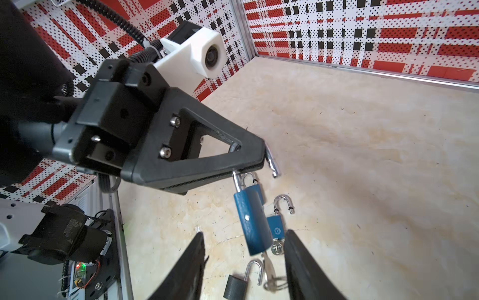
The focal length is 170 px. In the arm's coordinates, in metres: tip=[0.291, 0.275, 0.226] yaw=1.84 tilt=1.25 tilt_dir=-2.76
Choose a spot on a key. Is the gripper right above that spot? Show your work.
Key: at (269, 272)
Where the gripper would land: (240, 242)
Error right in the picture ≈ -0.026 m (measured parallel to the ground, though from here the point appears right of the landing spot)
Error up in the picture ≈ 0.019 m (measured parallel to the ground, though from here the point appears below the landing spot)
Picture right, in the arm's axes = (cos(yaw), sin(yaw)) = (cos(1.84), sin(1.84)) = (-0.266, 0.964)
Picture up, in the arm's axes = (-sin(yaw), cos(yaw)) = (-0.964, -0.266)
Move = error right · picture right + error up · picture up = -0.026 · (-0.266, 0.964) + 0.019 · (-0.964, -0.266) = (-0.011, -0.030) m
Target = tip + move = (0.291, 0.275) + (-0.011, -0.030) = (0.280, 0.245) m
Distance to move = √((-0.011)² + (-0.030)²) = 0.032 m
Lined up (within 0.02 m)? 0.032 ≥ 0.02, so no
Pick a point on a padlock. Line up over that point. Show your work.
Padlock: at (252, 223)
Where the gripper would land: (240, 242)
Error right in the picture ≈ 0.009 m
Error up in the picture ≈ 0.008 m
Picture right, in the arm's axes = (cos(yaw), sin(yaw)) = (cos(1.84), sin(1.84)) = (-0.266, 0.964)
Picture up, in the arm's axes = (-sin(yaw), cos(yaw)) = (-0.964, -0.266)
Move = error right · picture right + error up · picture up = 0.009 · (-0.266, 0.964) + 0.008 · (-0.964, -0.266) = (-0.010, 0.007) m
Target = tip + move = (0.291, 0.275) + (-0.010, 0.007) = (0.281, 0.282) m
Distance to move = √((-0.010)² + 0.007²) = 0.012 m
Lined up before moving (within 0.02 m)? 0.012 < 0.02, so yes
